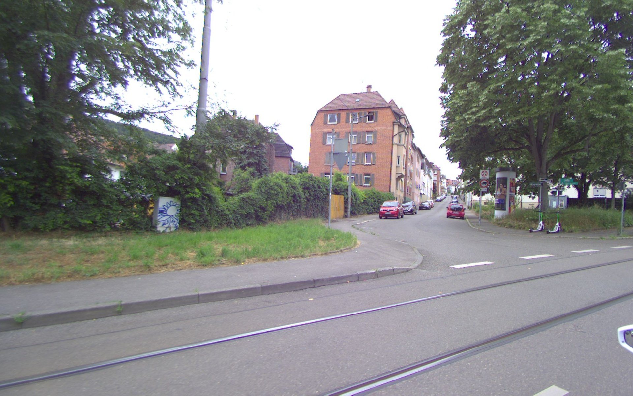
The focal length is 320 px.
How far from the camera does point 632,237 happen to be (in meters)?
15.6

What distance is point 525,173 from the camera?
117 feet

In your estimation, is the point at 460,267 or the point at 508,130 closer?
the point at 460,267

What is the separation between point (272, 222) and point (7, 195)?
350 inches

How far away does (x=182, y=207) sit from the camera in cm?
1190

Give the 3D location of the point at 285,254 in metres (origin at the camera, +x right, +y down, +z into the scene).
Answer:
(-0.80, 1.25, 7.76)

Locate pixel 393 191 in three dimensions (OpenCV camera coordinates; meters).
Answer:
(10.78, -1.22, 46.92)

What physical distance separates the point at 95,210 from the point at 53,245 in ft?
9.48

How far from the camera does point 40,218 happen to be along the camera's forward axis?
29.1ft

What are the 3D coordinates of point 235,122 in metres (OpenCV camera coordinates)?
(-3.20, -2.87, 12.49)

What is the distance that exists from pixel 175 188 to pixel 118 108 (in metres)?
3.90

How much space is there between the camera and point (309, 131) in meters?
51.3

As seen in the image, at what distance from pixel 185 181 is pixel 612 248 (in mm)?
14885

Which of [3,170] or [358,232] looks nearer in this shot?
[3,170]

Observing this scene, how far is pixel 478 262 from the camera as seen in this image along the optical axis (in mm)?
8241

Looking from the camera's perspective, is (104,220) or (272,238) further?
(104,220)

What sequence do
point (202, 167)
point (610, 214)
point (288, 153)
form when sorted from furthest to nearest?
point (288, 153) → point (610, 214) → point (202, 167)

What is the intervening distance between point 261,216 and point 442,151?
15744 millimetres

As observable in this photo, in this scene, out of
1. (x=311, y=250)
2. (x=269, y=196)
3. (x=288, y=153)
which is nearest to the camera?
(x=311, y=250)

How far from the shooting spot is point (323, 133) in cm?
5022

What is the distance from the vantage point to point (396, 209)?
27315 millimetres

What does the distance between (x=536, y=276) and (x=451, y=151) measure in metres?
17.0

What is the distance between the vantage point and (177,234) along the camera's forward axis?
10271mm
